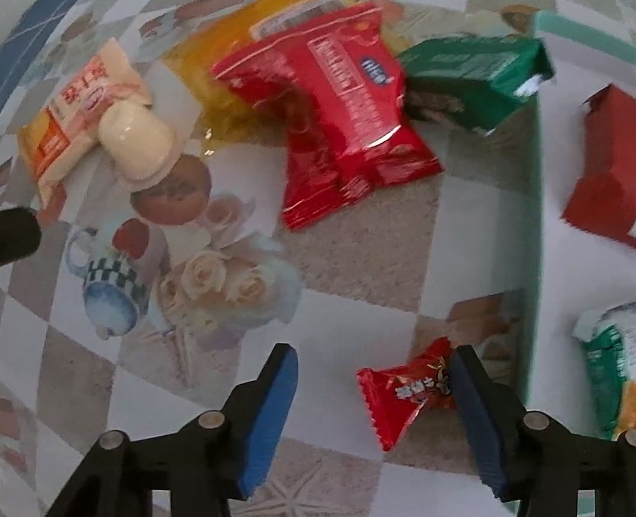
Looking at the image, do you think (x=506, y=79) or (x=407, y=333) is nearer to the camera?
(x=506, y=79)

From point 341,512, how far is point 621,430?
0.114 metres

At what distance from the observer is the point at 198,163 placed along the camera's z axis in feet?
0.560

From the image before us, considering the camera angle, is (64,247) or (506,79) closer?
(506,79)

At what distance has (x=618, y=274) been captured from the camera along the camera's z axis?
116 millimetres

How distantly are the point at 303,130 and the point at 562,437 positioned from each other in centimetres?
13.3

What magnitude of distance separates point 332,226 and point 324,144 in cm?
3.7

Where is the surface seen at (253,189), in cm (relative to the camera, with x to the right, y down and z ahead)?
(-3.0, -3.1, 16.0)

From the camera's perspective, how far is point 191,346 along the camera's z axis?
0.484 ft

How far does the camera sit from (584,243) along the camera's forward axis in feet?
0.404

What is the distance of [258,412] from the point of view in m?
0.081

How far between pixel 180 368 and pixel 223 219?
70 mm

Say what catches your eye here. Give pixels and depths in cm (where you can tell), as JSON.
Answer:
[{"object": "yellow packet", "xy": [253, 17], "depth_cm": 13.3}, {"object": "orange packet", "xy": [73, 116]}, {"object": "small red candy", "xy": [404, 394], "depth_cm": 10.5}, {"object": "green packet", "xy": [472, 80], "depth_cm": 9.8}, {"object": "pale jelly cup", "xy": [137, 138], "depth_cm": 15.2}, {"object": "red packet", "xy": [624, 185], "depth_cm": 10.1}]

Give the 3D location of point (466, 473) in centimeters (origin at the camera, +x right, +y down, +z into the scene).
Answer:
(5.6, 8.6, 11.4)

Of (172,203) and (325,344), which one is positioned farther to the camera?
(172,203)

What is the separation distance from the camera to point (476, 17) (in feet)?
0.547

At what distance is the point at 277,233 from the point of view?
0.153 metres

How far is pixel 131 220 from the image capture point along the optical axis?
171 millimetres
